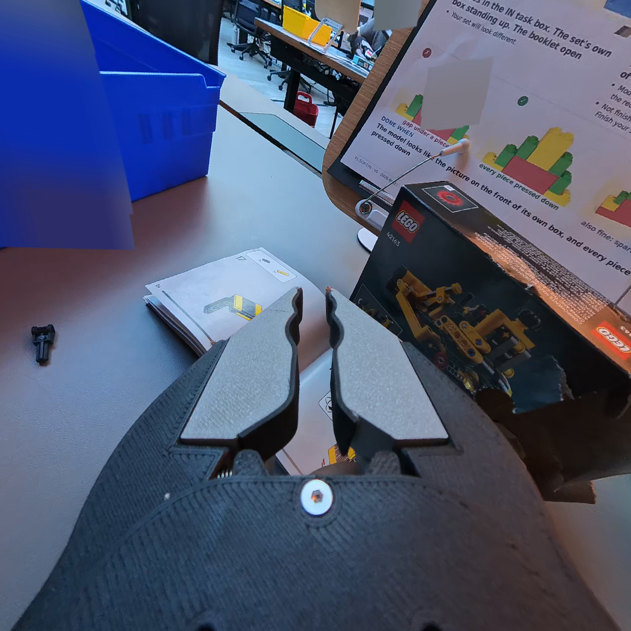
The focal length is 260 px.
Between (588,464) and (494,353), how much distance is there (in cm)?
6.1

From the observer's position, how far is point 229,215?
29.4cm

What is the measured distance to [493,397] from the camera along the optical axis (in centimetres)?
15.4

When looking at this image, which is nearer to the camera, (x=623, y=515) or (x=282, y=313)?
(x=282, y=313)

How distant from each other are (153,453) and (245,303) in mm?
128

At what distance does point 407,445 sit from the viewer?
0.063 m

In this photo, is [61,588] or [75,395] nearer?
[61,588]

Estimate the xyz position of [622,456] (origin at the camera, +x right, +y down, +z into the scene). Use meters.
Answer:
(0.132, 0.061, 0.113)

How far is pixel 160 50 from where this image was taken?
0.269m

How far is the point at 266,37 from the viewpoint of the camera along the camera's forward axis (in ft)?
13.475

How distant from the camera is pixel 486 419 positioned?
69 millimetres

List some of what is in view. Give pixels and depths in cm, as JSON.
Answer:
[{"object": "open instruction booklet", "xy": [218, 293], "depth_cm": 18.2}, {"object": "sign stand", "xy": [344, 164], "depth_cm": 25.4}, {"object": "lego box", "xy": [478, 307], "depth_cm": 14.8}, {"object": "desk", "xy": [85, 392], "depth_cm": 14.8}]

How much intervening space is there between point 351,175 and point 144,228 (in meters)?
0.198

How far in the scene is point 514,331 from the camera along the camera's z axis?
0.135 meters

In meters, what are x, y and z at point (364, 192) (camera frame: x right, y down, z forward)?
(0.046, -0.117, 0.251)

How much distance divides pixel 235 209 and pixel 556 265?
288 millimetres

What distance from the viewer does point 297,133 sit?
53.3cm

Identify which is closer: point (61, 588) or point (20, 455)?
point (61, 588)
